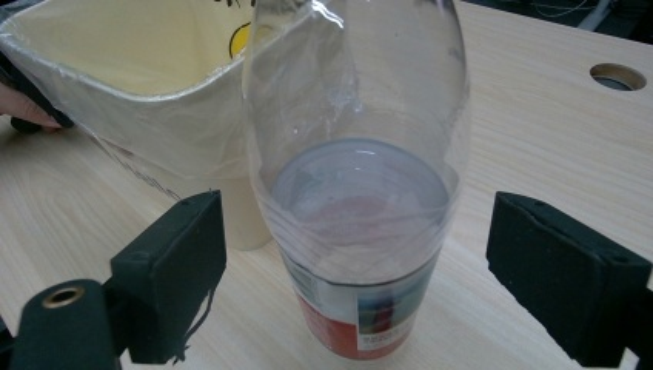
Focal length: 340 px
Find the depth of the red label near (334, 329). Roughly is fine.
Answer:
14 cm
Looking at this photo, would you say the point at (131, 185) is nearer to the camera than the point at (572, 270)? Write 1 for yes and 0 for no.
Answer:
0
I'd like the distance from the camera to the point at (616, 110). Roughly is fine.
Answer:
31 cm
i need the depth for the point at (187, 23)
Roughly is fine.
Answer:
28 cm
